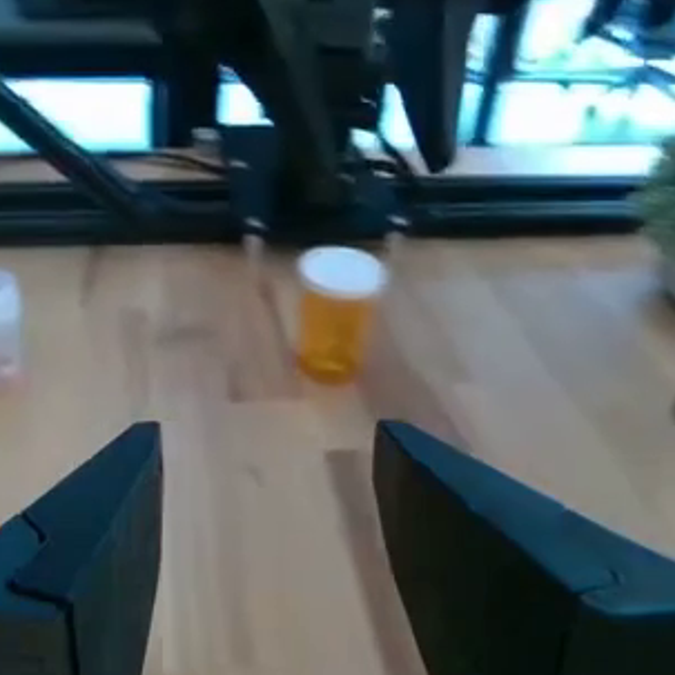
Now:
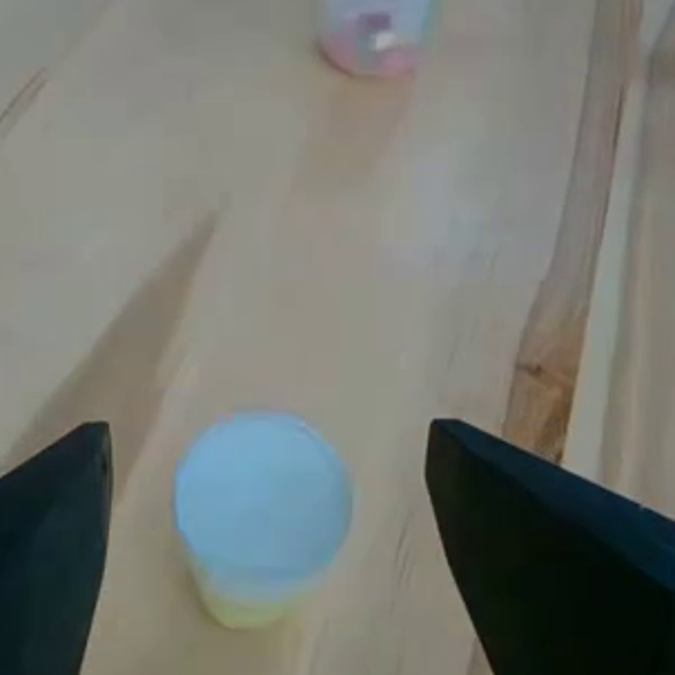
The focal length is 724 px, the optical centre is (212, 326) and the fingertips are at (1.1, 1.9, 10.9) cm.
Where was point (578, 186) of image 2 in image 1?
[134, 410]
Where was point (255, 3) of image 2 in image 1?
out of view
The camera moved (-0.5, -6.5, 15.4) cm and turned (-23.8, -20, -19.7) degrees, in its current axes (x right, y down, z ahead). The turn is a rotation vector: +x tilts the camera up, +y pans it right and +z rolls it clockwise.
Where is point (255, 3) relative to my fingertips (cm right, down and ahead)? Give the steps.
Match in image 1: out of view, so can't triangulate
Depth ≈ 25.7 cm
Right of the camera = (x − centre x) × depth ÷ focal length = (255 − 212) × 25.7 ÷ 724 = 1.5 cm
Down from the camera = (y − centre y) × depth ÷ focal length = (3 − 326) × 25.7 ÷ 724 = -11.5 cm
Offset = (right, down, depth) − fingertips = (1.5, -11.5, 25.7) − (1.1, 1.9, 10.9) = (0.4, -13.4, 14.8) cm
Between the fingers? no
